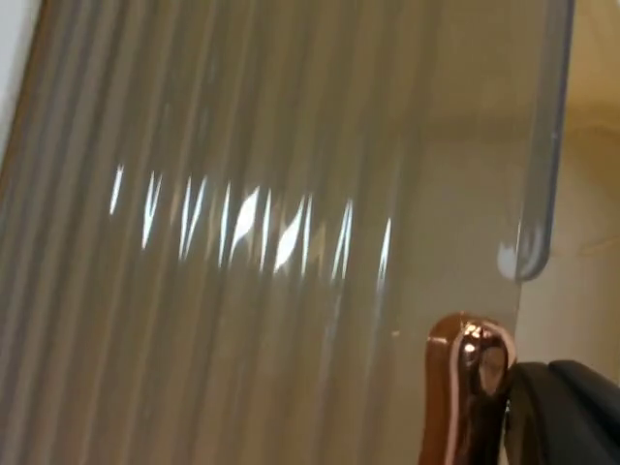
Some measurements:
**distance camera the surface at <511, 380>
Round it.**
Around 11 cm.

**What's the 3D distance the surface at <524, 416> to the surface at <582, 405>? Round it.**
Around 1 cm.

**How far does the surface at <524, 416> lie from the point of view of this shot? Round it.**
Around 11 cm.

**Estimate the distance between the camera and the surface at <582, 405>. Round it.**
Around 10 cm.

